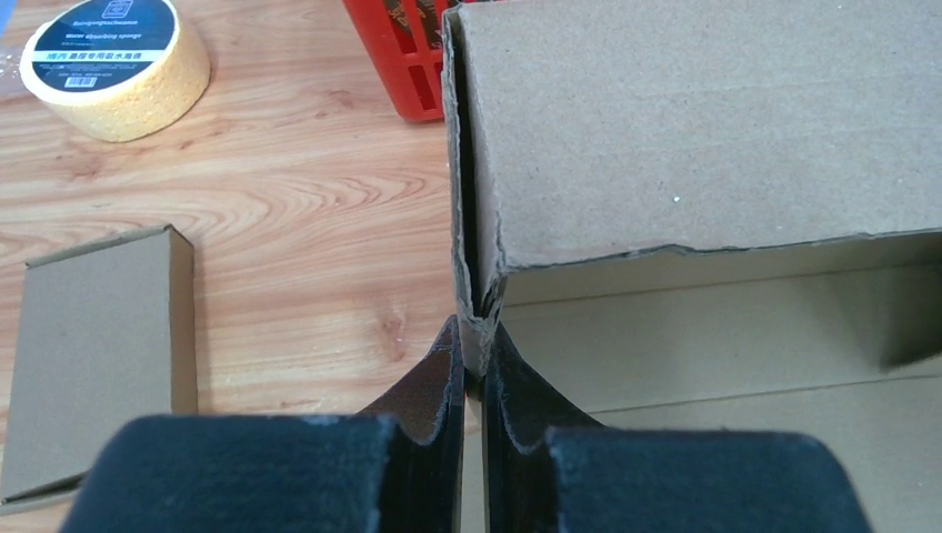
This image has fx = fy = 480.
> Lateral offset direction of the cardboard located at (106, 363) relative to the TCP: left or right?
left
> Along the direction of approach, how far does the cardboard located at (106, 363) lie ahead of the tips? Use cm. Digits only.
3.4
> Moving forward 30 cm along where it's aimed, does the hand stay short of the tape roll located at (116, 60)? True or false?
false
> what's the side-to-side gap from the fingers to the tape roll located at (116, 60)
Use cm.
left by 24.0
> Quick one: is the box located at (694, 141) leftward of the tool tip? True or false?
false
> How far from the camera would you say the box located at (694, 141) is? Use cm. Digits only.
8.6
